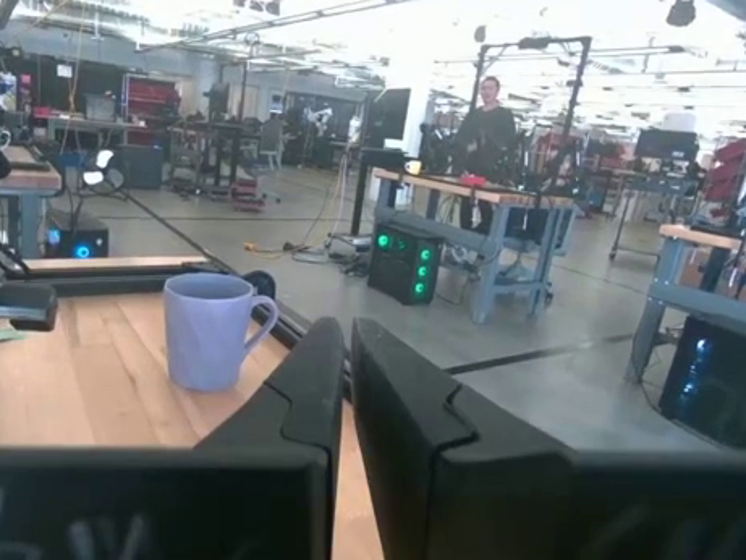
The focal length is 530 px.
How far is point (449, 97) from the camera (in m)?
4.879
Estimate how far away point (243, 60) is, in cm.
543.2
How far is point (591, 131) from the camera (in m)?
4.899
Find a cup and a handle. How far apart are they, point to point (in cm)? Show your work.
Cup: pixel (201, 355), depth ≈ 50.7 cm
Handle: pixel (261, 300), depth ≈ 54.9 cm
Gap across the image ≈ 7.5 cm
Depth gap = 54.9 − 50.7 = 4.2 cm
Distance = √(gap across the image² + depth gap²) = √(7.5² + 4.2²) = 8.6 cm
